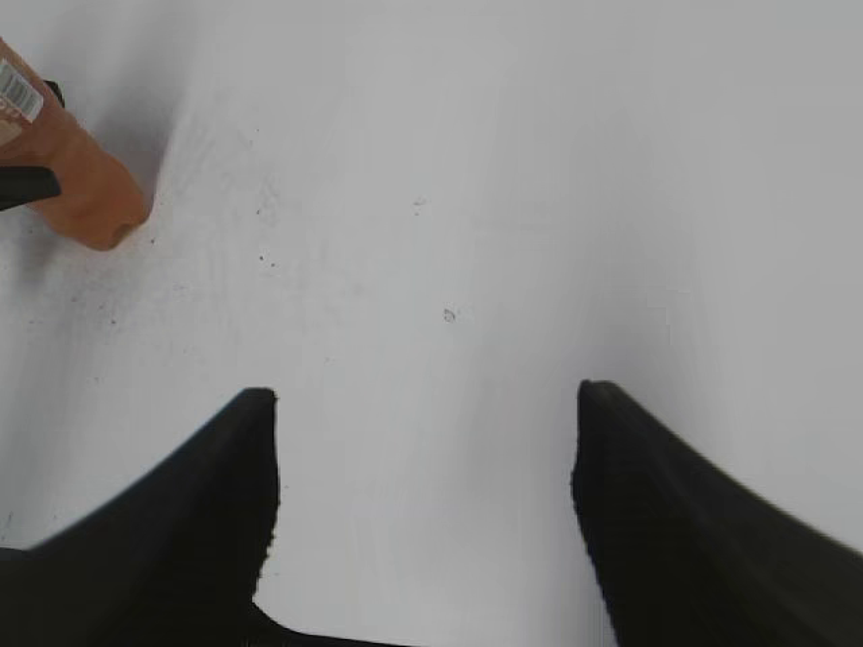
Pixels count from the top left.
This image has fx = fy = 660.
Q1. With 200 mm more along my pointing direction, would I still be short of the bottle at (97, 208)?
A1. yes

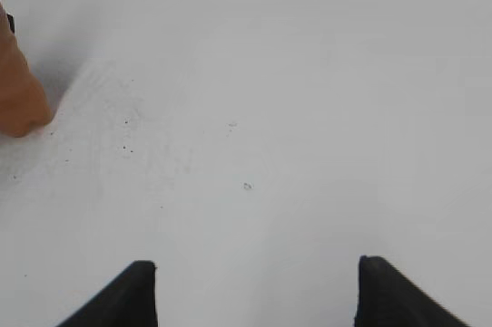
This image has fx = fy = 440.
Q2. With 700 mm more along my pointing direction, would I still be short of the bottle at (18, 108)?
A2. no

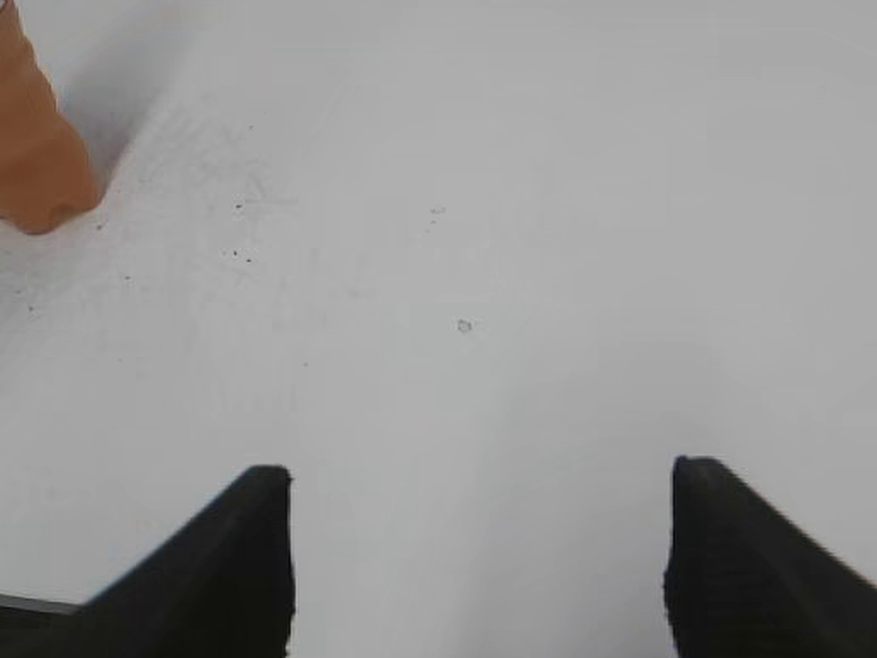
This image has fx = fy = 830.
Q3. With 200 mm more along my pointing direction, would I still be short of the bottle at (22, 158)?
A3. yes

